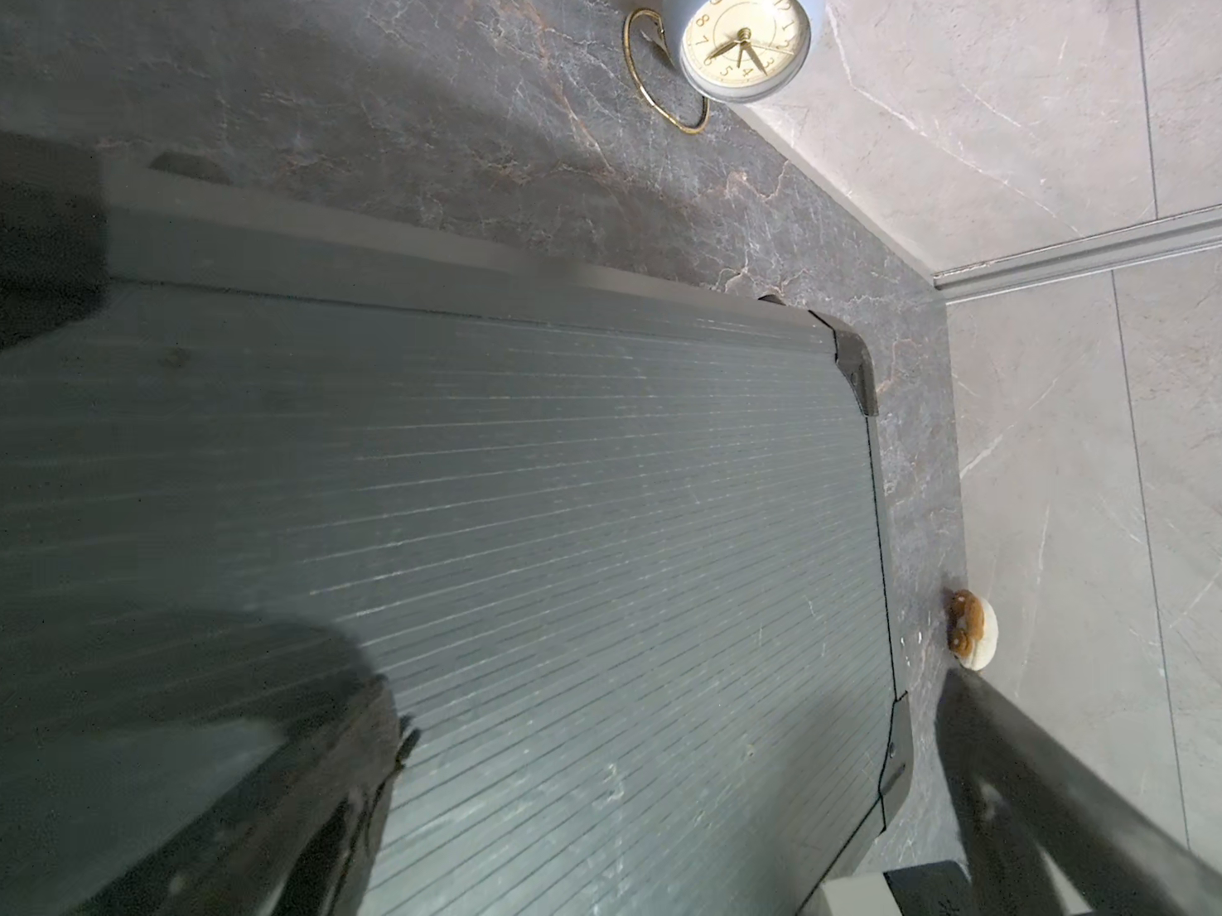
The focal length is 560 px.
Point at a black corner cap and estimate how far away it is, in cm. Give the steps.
Location: (852, 359)
Edge pixels: (833, 317), (878, 408)
Apparent size = √((878 - 833)² + (408 - 317)²) = 102 px
Real size ≈ 4.8 cm
Distance from the camera = focal length · real size / apparent size = 560 · 4.8 / 102 = 26.4 cm
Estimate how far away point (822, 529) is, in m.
0.211
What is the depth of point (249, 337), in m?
0.092
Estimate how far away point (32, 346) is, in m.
0.076
